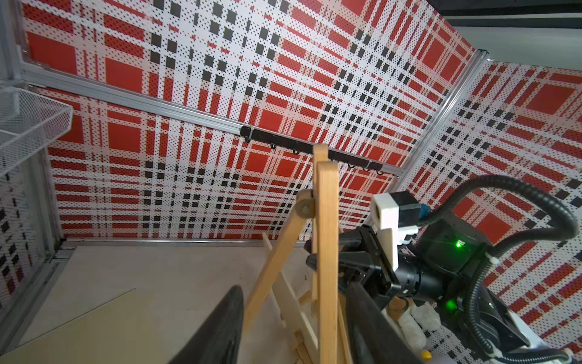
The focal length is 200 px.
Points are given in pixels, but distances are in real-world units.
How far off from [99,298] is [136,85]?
507mm

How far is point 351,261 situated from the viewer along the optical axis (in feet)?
0.82

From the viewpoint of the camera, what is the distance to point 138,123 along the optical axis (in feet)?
1.72

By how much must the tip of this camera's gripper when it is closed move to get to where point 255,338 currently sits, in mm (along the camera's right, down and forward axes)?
(-111, 373, 488)

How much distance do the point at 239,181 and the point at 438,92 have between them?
823 millimetres

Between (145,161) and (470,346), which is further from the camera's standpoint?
(145,161)

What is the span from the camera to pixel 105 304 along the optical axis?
0.51 meters

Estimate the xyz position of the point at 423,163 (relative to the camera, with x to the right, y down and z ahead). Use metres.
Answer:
(0.570, -0.067, 0.899)

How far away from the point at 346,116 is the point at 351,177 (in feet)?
0.92

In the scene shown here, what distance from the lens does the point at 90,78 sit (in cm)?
44.7

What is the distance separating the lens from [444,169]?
82.2 cm

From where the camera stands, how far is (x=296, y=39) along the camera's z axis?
0.54 meters

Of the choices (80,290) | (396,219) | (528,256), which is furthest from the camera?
(528,256)

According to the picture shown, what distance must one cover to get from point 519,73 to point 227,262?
114.7 centimetres

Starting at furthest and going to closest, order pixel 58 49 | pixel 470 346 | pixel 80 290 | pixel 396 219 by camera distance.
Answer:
pixel 80 290
pixel 58 49
pixel 470 346
pixel 396 219

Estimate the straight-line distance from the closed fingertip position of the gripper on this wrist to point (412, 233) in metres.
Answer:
0.20

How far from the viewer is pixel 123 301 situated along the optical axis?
0.53 m

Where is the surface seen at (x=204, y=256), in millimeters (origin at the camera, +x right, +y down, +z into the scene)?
(-319, 255, 731)

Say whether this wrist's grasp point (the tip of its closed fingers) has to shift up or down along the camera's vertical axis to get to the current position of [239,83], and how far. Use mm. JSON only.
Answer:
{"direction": "up", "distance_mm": 294}

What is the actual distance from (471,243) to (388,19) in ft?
2.01

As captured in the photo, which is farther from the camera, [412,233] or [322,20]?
[322,20]

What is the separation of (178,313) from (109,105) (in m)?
0.53

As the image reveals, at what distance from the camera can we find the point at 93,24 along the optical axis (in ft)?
1.33

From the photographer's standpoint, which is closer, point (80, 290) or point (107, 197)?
point (80, 290)

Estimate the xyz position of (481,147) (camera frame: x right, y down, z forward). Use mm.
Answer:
(664, -107, 723)

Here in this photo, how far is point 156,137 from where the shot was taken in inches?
21.99

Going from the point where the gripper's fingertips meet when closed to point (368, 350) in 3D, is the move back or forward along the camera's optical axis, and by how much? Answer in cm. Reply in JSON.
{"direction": "back", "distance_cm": 2.5}
